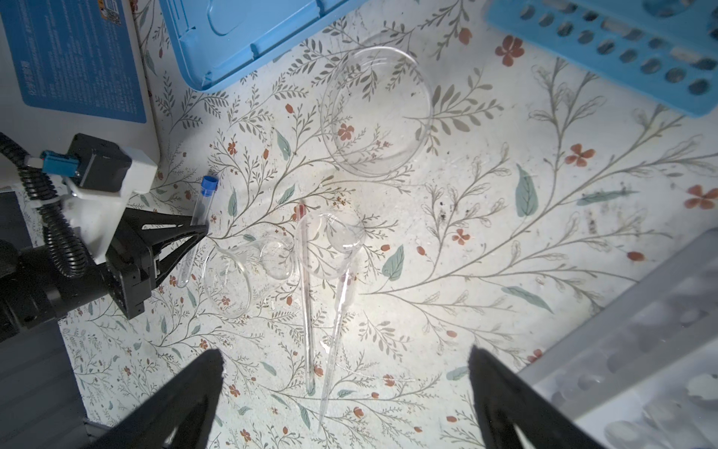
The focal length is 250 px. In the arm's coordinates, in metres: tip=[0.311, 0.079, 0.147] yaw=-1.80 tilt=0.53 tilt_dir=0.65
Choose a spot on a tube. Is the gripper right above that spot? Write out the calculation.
Tube: pixel (210, 181)
Where the gripper would land: (408, 258)
Offset right in the image ≈ -0.226 m
Offset up in the image ≈ 0.061 m
Image right, in the arm's axes = (cos(yaw), sin(yaw)) = (cos(-1.80), sin(-1.80)) = (-0.227, -0.974)
Image up, in the arm's axes = (-sin(yaw), cos(yaw)) = (0.974, -0.227)
Move = offset right × image right + offset up × image up = -0.226 × (-0.227, -0.974) + 0.061 × (0.974, -0.227) = (0.111, 0.206) m
New position = tip + move = (0.311, 0.079) + (0.111, 0.206) = (0.422, 0.285) m
Distance to move = √(0.111² + 0.206²) = 0.234 m
Lined up (within 0.02 m)? 0.234 ≥ 0.02, so no
